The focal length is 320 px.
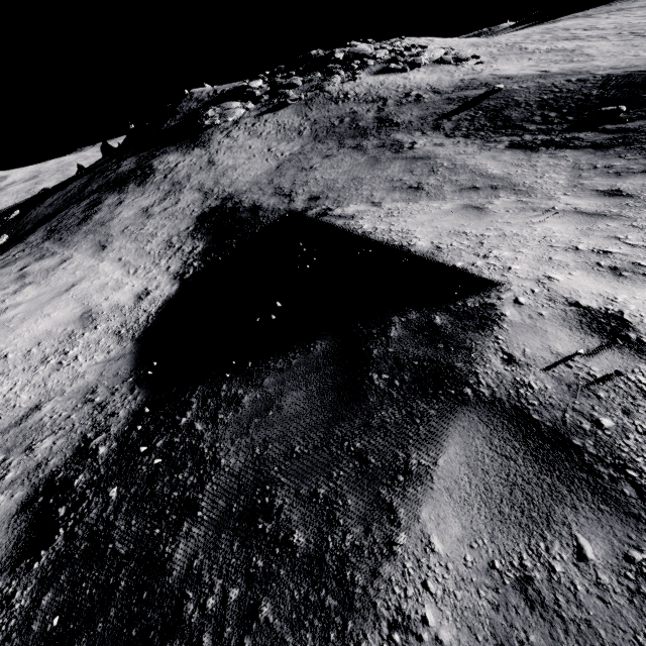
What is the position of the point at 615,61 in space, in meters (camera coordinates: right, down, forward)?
(12.25, -10.98, 13.54)

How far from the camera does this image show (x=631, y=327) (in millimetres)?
2271

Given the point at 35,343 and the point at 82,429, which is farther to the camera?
the point at 35,343

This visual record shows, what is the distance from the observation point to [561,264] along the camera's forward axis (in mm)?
3137

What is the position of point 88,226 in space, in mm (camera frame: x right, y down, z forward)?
(-8418, -3458, 11586)

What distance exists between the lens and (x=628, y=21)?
83.3ft

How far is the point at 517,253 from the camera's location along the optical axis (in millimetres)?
3512

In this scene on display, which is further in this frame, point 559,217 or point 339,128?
point 339,128

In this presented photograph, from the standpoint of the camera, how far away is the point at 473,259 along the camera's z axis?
11.7 ft

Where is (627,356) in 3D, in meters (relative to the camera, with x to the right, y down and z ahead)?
(1.97, 0.22, 2.09)

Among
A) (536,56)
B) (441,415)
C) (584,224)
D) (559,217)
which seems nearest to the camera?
(441,415)

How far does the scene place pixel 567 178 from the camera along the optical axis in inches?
236

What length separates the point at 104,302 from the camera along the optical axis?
24.3 feet

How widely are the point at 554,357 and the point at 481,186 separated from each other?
5601mm

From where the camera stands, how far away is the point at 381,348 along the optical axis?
3.00m

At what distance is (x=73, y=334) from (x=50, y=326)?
0.68 metres

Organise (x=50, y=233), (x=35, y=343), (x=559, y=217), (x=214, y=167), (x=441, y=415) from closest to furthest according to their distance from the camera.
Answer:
(x=441, y=415), (x=559, y=217), (x=35, y=343), (x=50, y=233), (x=214, y=167)

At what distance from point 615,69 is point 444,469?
1673 cm

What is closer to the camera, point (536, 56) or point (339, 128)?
point (339, 128)

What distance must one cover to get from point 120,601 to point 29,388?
492cm

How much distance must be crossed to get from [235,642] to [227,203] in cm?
1120

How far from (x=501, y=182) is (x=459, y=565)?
7.03m

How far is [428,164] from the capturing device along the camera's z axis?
854 cm
